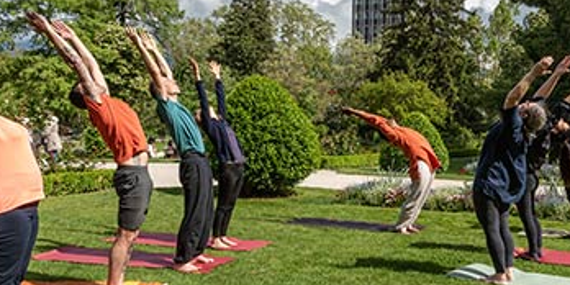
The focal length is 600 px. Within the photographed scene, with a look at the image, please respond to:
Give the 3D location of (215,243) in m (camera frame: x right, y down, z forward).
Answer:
(-0.89, 1.31, 8.08)

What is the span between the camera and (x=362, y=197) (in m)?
13.2

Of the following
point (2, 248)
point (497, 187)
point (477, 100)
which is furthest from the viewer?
point (477, 100)

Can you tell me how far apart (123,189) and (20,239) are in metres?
1.27

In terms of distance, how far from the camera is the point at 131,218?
210 inches

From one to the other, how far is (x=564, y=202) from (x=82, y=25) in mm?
27805

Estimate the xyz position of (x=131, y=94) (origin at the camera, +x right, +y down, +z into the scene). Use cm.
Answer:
(-826, -265, 3395)

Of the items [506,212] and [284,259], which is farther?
[284,259]

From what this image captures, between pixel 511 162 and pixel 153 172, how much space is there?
18.0 metres

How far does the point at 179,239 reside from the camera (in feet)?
22.3

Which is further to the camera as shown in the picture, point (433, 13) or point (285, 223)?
point (433, 13)

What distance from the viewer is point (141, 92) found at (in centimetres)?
3399

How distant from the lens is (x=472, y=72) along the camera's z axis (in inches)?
1776

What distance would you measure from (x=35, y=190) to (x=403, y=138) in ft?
20.3

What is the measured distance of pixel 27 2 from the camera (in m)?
32.9

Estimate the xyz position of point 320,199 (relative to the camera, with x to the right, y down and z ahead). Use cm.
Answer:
(83, 131, 1405)

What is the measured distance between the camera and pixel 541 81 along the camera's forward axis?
24.4 m

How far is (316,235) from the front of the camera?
9.12 meters

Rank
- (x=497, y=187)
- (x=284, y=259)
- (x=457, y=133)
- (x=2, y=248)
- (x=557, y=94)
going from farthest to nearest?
1. (x=457, y=133)
2. (x=557, y=94)
3. (x=284, y=259)
4. (x=497, y=187)
5. (x=2, y=248)

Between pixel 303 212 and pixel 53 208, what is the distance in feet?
16.3

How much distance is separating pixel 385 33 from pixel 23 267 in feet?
136

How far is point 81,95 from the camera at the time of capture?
204 inches

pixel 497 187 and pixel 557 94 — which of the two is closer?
pixel 497 187
